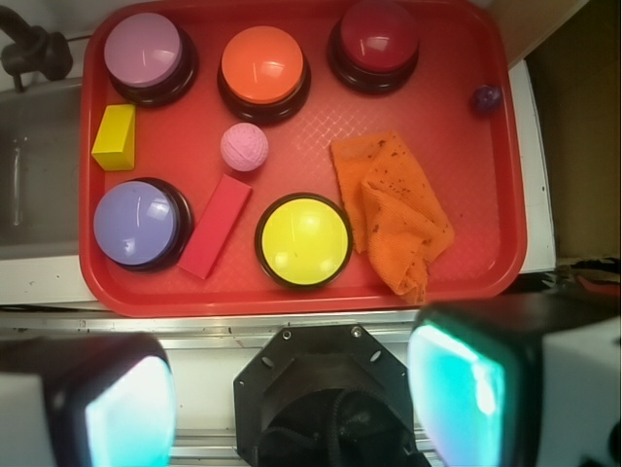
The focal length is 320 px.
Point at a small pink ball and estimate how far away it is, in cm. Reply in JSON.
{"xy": [244, 148], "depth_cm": 25.9}
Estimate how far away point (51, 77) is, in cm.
29.2
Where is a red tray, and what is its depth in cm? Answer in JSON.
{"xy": [504, 195], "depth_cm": 29.4}
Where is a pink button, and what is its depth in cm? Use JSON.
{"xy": [144, 50], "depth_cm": 26.7}
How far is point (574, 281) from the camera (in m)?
0.299
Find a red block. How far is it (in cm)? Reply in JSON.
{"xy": [215, 226], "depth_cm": 27.6}
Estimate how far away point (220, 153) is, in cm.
29.4
